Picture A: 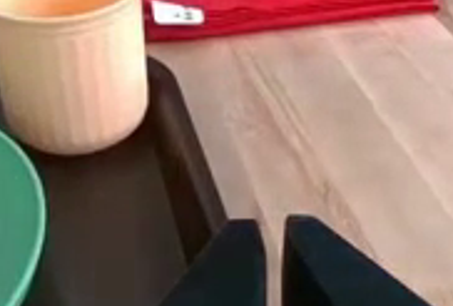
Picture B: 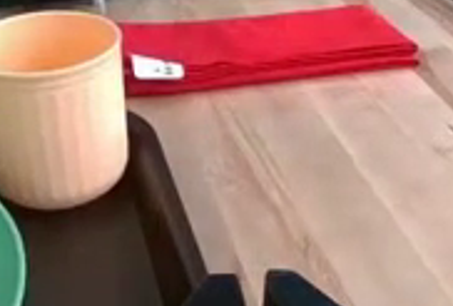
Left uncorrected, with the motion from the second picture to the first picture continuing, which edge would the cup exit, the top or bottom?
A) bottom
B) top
B
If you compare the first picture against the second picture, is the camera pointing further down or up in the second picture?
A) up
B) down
A
